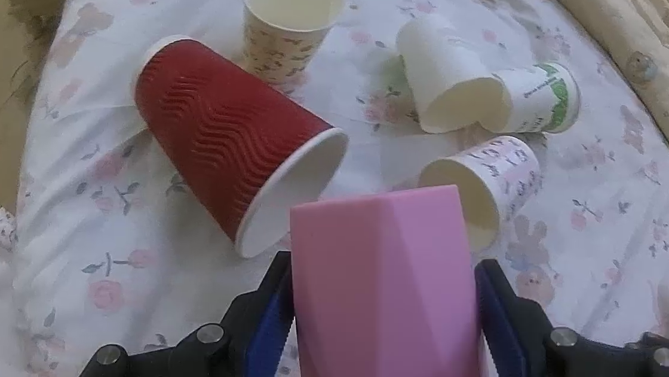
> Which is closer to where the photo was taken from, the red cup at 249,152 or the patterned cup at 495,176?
red cup
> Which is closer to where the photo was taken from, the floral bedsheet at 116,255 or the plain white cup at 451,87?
floral bedsheet
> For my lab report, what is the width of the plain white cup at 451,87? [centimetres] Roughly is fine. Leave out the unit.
6
